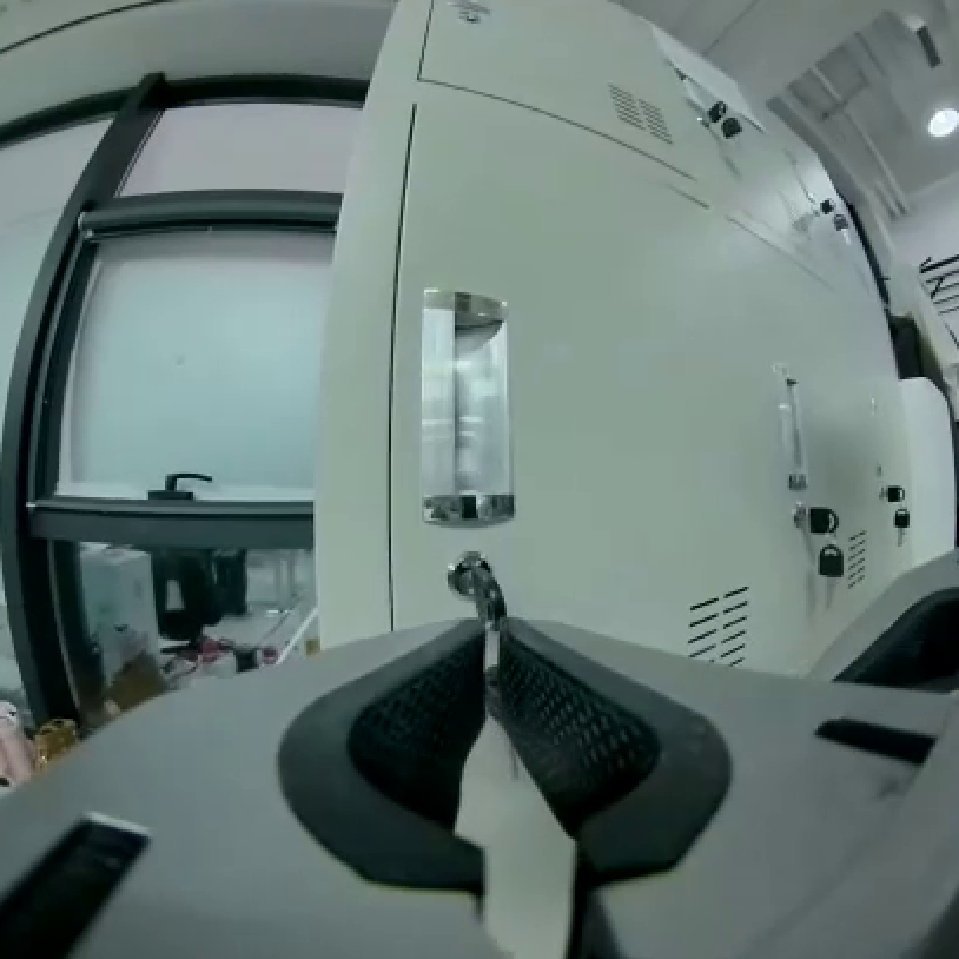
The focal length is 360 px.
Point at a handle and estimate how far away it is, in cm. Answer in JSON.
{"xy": [467, 434], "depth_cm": 16.2}
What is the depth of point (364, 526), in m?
0.142
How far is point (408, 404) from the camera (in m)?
0.154
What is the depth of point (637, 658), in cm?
7.6
